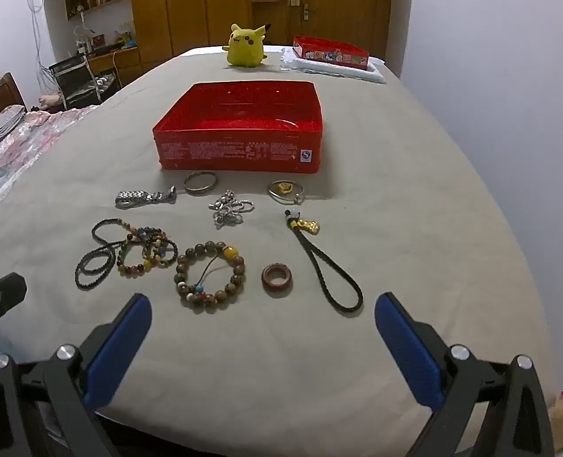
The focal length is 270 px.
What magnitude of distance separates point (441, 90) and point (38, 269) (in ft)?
6.50

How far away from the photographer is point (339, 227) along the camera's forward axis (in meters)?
0.31

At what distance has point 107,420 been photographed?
0.16 m

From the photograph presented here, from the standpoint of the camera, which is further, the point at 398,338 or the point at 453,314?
the point at 453,314

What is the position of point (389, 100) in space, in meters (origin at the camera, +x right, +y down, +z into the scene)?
(0.307, -0.353, 0.649)

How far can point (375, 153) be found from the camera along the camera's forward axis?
43.6cm

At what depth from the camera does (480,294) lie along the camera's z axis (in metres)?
0.25

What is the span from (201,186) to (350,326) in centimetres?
26.1

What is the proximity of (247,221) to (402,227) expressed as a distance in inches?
7.62

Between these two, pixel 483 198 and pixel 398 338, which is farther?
pixel 483 198

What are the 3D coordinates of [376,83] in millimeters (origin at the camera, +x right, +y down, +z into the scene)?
(322, -472, 757)

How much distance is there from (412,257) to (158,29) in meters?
2.66

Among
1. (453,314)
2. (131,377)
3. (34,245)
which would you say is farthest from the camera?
(34,245)

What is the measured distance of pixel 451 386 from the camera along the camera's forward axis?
2.16 inches

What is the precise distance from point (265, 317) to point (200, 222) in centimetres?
14.4

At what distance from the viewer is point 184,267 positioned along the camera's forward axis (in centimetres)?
25.9

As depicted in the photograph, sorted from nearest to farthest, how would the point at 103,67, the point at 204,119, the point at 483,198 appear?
1. the point at 483,198
2. the point at 204,119
3. the point at 103,67

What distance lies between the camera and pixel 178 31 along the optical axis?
1791 mm

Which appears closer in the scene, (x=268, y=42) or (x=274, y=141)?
(x=274, y=141)

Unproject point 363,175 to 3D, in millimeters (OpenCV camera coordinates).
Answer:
(124, -80, 388)

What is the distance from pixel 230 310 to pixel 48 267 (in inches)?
9.97

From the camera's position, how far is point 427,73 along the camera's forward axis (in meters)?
1.50

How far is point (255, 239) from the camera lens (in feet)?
0.98
